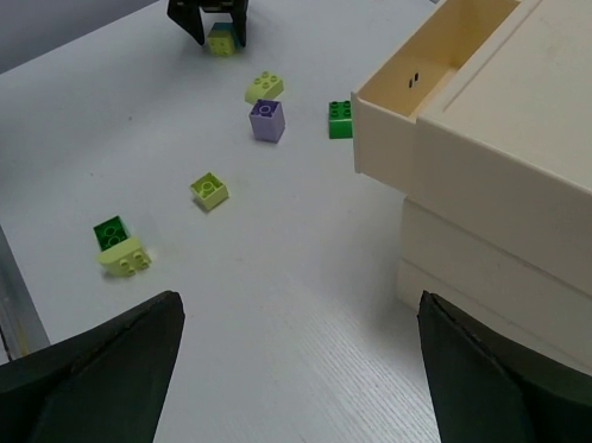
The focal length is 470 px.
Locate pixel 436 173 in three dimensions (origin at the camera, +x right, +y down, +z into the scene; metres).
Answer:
(0.089, -0.030, 0.292)

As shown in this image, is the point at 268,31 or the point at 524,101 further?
the point at 268,31

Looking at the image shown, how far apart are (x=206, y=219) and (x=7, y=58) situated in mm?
525

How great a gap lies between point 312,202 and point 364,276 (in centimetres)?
11.5

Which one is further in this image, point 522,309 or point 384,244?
point 384,244

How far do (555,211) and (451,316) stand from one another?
166 mm

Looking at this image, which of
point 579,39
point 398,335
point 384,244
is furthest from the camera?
point 384,244

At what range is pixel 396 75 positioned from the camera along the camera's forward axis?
12.87 inches

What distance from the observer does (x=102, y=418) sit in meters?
0.10

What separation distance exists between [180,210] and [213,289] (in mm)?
120

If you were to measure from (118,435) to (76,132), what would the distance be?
65.7cm

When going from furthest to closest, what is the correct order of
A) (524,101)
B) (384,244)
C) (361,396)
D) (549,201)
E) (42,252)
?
(42,252), (384,244), (361,396), (524,101), (549,201)

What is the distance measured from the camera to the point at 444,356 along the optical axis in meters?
0.12

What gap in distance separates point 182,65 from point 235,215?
31.2 centimetres

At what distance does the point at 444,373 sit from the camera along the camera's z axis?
117 millimetres

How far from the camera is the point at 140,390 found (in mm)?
115

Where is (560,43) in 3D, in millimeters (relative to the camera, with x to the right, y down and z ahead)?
(169, -114, 295)

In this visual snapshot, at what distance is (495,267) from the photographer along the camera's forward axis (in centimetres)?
31.5

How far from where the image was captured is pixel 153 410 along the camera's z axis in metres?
0.12

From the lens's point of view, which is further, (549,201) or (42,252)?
(42,252)

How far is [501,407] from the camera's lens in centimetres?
8.0

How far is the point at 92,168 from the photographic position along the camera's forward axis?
2.072 feet

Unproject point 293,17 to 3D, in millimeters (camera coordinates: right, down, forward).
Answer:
(-4, -328, 770)
